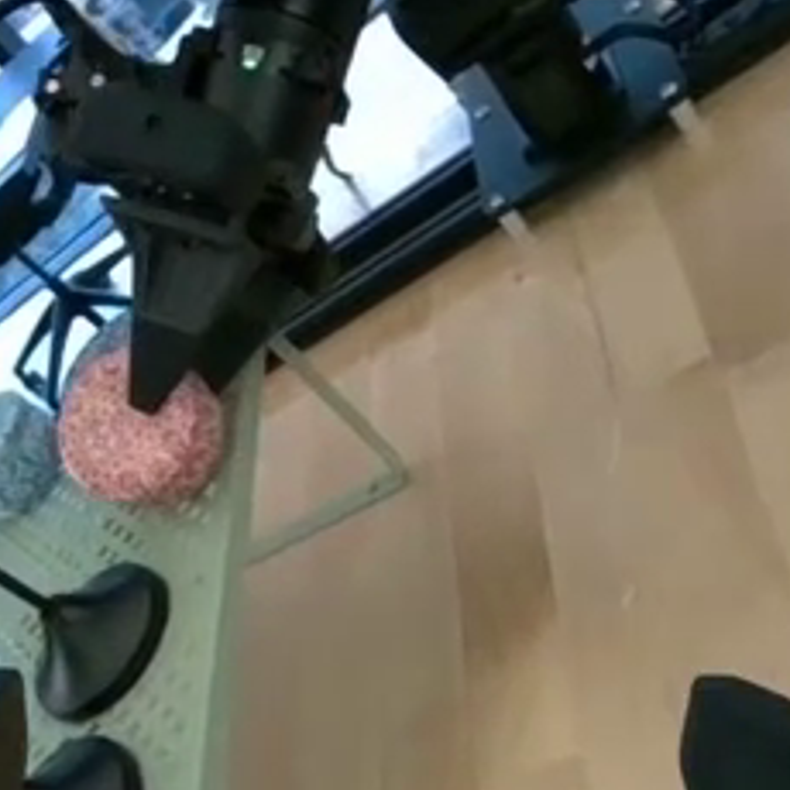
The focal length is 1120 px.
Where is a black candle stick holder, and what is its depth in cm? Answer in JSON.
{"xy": [104, 623], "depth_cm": 42.8}
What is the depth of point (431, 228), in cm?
70.2
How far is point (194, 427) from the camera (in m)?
0.44
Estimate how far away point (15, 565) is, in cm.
54.8
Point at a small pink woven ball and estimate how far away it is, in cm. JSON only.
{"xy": [142, 458], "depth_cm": 43.7}
